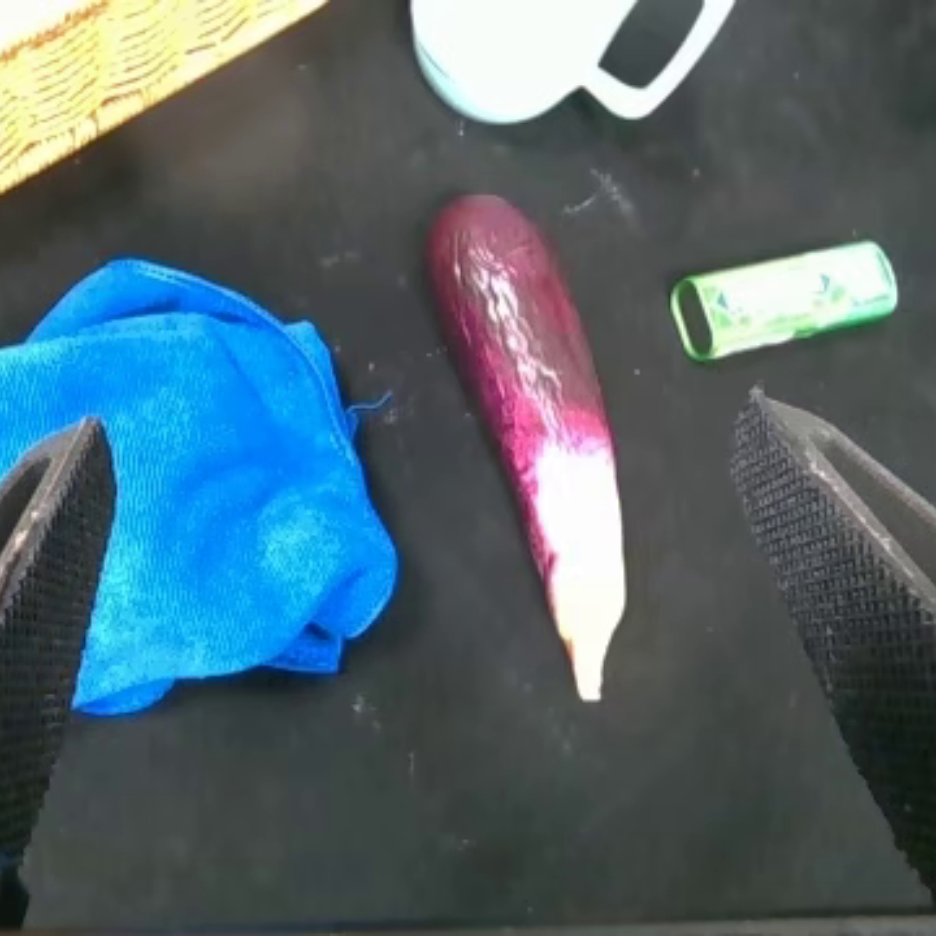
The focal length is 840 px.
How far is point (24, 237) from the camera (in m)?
0.29
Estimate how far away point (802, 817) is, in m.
0.28
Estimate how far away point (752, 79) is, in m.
0.35
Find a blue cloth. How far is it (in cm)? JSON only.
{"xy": [248, 575], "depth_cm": 23.1}
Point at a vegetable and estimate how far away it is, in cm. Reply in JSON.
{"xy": [508, 310], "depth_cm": 27.3}
